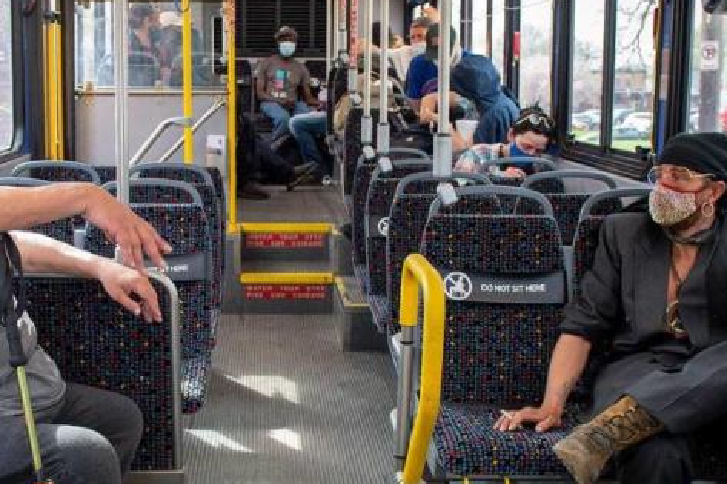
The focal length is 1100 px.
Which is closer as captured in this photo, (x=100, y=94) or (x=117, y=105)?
(x=117, y=105)

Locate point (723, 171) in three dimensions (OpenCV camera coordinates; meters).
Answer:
(1.09, -0.21, 3.47)

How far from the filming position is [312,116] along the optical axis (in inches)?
440

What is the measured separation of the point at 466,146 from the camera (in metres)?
7.55

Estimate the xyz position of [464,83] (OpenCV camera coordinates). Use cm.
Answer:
(66, -105, 749)

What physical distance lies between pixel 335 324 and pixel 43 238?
12.9 ft

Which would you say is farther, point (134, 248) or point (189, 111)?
point (189, 111)

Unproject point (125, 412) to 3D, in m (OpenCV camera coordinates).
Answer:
(-0.67, 0.48, 3.06)

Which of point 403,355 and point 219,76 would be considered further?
point 219,76

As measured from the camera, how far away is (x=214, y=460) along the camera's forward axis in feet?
14.5

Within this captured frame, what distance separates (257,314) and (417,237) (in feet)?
8.46

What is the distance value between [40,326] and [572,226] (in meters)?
2.62

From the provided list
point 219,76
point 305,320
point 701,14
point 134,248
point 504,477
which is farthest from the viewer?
point 219,76

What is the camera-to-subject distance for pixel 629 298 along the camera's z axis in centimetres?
353

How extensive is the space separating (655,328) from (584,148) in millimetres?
4522

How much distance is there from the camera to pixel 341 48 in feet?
34.3

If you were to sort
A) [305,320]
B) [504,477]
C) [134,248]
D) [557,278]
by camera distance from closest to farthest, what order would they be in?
[134,248] < [504,477] < [557,278] < [305,320]

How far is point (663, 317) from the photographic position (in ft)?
11.4

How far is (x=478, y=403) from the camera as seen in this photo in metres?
3.64

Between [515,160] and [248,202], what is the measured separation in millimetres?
3790

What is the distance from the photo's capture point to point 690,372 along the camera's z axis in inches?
122

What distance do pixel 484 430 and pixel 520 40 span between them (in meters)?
7.13

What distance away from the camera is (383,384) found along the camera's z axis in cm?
561
